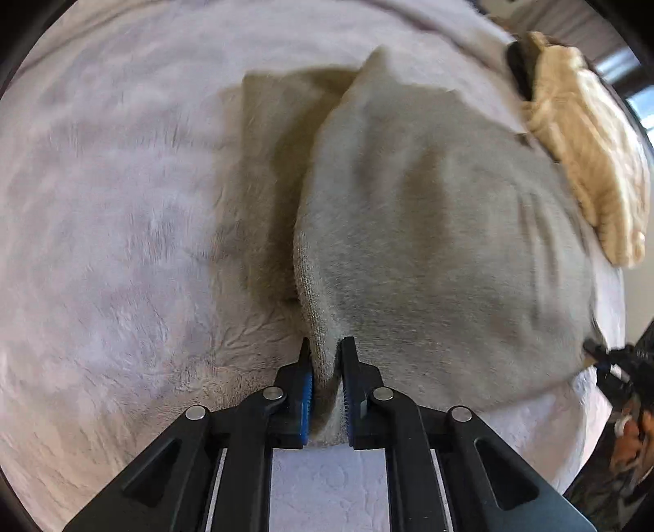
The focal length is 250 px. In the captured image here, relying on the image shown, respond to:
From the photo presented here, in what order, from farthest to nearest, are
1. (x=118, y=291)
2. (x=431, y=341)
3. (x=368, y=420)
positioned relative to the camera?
1. (x=431, y=341)
2. (x=118, y=291)
3. (x=368, y=420)

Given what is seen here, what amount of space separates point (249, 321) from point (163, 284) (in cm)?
5.2

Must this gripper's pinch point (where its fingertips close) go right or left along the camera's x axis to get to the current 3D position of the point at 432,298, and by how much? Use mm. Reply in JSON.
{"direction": "right", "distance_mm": 66}

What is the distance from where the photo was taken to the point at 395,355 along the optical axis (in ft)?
0.471

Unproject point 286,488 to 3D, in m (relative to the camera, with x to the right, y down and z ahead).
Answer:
(-0.027, 0.138, 0.122)

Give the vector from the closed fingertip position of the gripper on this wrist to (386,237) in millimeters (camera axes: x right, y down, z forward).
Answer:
(36, -59, 17)

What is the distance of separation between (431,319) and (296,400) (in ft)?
0.350

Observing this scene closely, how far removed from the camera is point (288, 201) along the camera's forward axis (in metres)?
0.142

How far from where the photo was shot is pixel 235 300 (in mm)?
127

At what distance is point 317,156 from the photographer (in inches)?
5.56

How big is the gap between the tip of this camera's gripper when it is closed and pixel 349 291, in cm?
3.1

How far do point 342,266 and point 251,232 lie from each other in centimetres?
5.4

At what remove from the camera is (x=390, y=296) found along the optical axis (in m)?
0.144

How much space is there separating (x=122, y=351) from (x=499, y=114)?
44.2 centimetres

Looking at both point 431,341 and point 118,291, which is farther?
point 431,341

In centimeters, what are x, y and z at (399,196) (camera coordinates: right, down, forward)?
(4.7, -5.3, 15.4)

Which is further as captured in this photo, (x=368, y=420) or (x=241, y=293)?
(x=241, y=293)

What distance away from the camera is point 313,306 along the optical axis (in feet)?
0.379

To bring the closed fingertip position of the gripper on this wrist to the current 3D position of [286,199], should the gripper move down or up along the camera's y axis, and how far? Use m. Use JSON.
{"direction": "up", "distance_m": 0.081}

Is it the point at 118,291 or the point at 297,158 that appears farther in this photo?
the point at 297,158

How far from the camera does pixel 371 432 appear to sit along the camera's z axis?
64mm

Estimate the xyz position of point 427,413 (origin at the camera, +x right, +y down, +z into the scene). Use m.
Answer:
(0.033, 0.045, 0.070)

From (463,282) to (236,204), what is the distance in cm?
15.2

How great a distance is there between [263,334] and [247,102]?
0.505ft

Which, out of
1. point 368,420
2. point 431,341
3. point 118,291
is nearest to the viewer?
point 368,420

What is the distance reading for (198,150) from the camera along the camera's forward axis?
12.8 centimetres

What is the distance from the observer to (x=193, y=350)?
0.116 m
